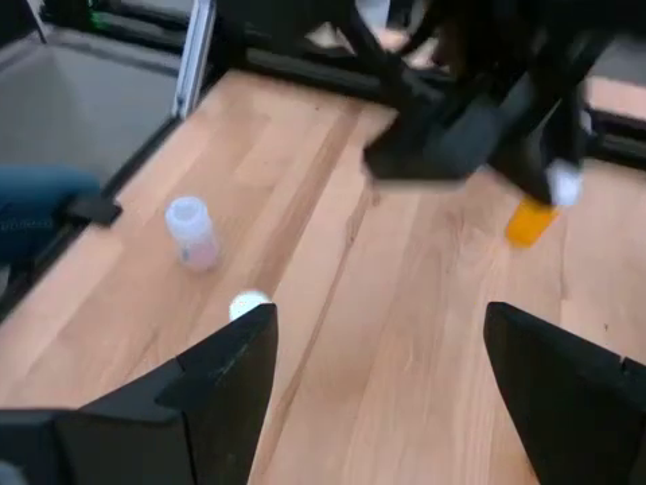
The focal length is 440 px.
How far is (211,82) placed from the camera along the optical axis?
545mm

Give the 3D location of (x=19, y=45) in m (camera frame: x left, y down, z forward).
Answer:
(1.476, -0.959, 2.151)

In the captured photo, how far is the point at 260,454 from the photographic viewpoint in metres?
0.286

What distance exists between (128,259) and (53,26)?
44.6 cm

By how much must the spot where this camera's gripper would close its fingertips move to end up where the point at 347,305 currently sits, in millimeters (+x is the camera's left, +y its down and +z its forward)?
(-6, 33, 250)

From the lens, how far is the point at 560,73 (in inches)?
7.70

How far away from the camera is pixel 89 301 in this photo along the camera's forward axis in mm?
353

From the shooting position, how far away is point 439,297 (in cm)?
36.5

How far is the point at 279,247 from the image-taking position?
1.287ft

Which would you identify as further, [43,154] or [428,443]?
[43,154]

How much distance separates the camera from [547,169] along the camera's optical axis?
21.8 centimetres

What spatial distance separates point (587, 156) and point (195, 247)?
432mm

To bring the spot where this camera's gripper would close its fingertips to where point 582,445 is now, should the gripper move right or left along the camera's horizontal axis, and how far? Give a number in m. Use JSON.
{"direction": "right", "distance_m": 0.028}

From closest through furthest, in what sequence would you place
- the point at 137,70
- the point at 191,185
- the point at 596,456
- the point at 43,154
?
1. the point at 596,456
2. the point at 191,185
3. the point at 43,154
4. the point at 137,70

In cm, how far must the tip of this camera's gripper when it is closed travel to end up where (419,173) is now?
8.4

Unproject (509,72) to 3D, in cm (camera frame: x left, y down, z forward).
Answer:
(-8.3, -7.5, 18.9)

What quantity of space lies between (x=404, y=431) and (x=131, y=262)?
0.855 ft

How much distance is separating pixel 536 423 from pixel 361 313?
27.3 centimetres

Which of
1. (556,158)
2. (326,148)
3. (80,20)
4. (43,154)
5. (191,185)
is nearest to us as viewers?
(556,158)

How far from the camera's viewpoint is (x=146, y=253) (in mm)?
383

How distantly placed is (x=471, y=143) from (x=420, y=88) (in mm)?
373

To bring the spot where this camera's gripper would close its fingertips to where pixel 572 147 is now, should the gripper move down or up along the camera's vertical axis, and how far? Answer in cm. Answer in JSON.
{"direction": "up", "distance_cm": 7.2}

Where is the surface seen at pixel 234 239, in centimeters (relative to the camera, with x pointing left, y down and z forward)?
(7.9, -0.3, 39.6)

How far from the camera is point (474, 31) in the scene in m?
0.187

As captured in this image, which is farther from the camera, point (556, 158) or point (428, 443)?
point (428, 443)

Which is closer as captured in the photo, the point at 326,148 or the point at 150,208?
the point at 150,208

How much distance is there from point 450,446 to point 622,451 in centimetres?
26.0
